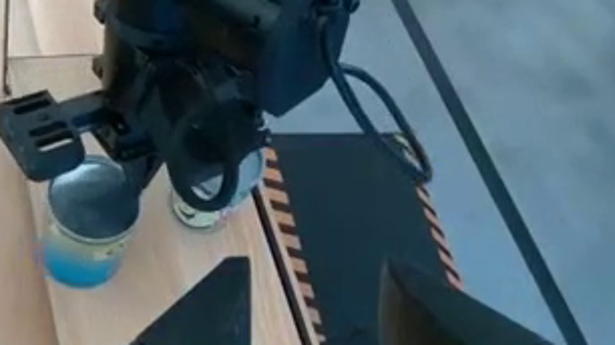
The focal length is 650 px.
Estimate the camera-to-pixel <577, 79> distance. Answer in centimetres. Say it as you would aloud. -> two hundred fifty-eight centimetres
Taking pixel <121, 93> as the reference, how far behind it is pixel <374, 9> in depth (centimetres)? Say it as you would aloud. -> one hundred ninety-two centimetres
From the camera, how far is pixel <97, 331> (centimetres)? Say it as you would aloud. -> forty-nine centimetres
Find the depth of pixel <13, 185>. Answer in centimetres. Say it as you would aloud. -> fifty-seven centimetres
